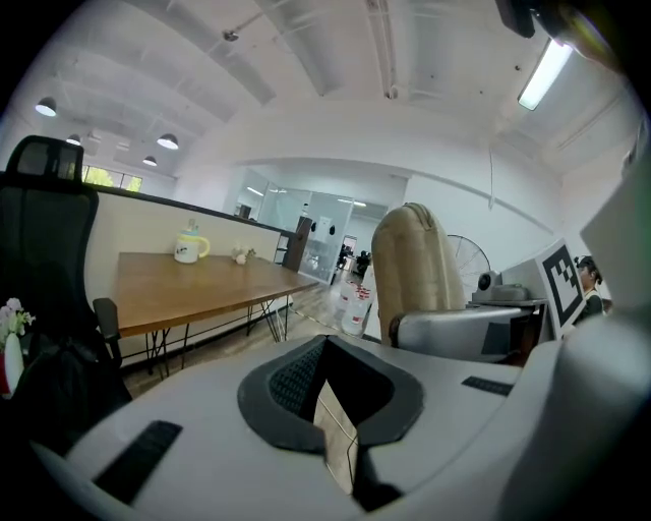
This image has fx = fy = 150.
<question>Which is the more distant of the point at <423, 151> and the mug located at <188, 246>?
A. the point at <423, 151>
B. the mug located at <188, 246></question>
<answer>A</answer>
<question>Compute the depth of the point at <451, 330> in camera coordinates.
A. 0.065 meters
B. 0.025 meters
C. 0.040 meters
D. 0.106 meters</question>
<answer>A</answer>
<question>What's the distance between the point at <193, 310> and the point at <444, 305>?
A. 1.015 meters
B. 0.518 meters</question>
<answer>B</answer>
<question>Estimate how far from the lens the point at <249, 237> is.
A. 1.173 meters
B. 0.506 meters
C. 0.770 meters</question>
<answer>A</answer>
<question>Find the depth of the point at <194, 333>.
A. 0.410 meters
B. 0.189 meters
C. 1.916 meters
D. 0.886 meters</question>
<answer>D</answer>
<question>Which is the closer of the two, the point at <444, 305> or the point at <193, 310>?
A. the point at <193, 310>
B. the point at <444, 305></question>
<answer>B</answer>
<question>what is distance of the point at <228, 338> to the camera
A. 3.259 meters
B. 1.582 meters
C. 1.102 meters
D. 2.270 meters</question>
<answer>C</answer>
<question>Based on this photo, what's the distance between the mug located at <188, 246> and the point at <228, 338>?
A. 0.445 meters
B. 0.910 meters</question>
<answer>B</answer>
